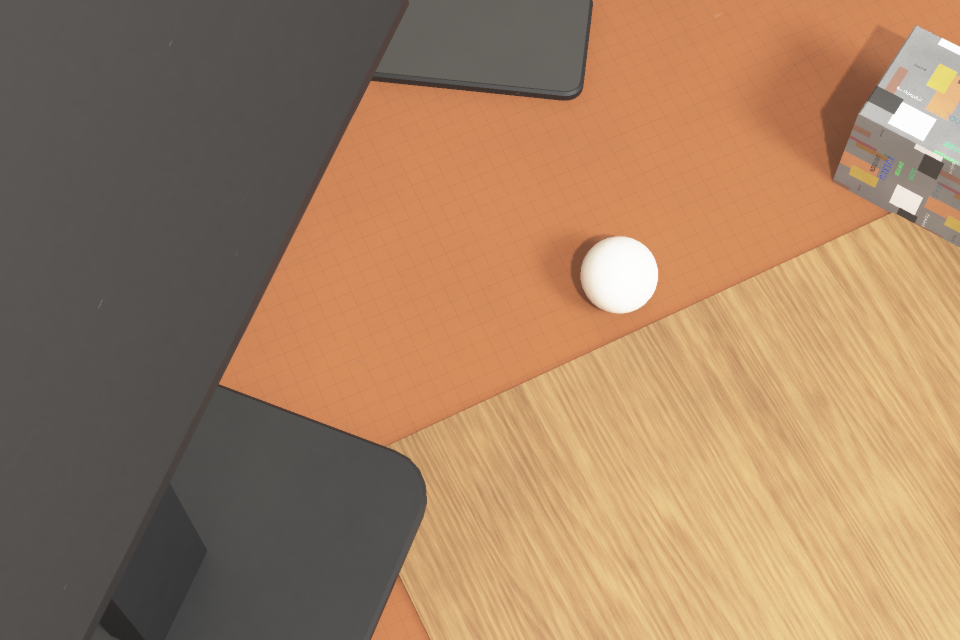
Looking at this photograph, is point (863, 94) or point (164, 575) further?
point (863, 94)

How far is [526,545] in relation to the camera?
0.803 meters

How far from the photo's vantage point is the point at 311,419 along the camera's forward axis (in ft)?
2.699

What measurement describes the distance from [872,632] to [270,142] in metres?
0.379

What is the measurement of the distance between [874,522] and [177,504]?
0.343 meters

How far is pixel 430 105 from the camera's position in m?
0.913

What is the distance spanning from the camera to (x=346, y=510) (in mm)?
801

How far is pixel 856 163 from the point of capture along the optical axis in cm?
86.3

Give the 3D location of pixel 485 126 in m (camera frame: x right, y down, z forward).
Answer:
(0.003, -0.108, 0.907)

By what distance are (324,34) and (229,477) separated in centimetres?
25.3

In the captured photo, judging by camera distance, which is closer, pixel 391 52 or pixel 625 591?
pixel 625 591

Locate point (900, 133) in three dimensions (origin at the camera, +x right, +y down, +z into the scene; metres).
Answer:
(0.213, -0.094, 0.820)

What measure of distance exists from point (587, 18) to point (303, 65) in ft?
1.040

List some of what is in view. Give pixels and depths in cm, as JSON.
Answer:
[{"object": "ball", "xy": [619, 274], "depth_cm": 82.5}]

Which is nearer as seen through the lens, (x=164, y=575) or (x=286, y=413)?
(x=164, y=575)

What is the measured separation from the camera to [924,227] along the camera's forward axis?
87.4 cm

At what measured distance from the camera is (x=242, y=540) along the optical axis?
79.5 cm

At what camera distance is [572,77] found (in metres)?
0.911
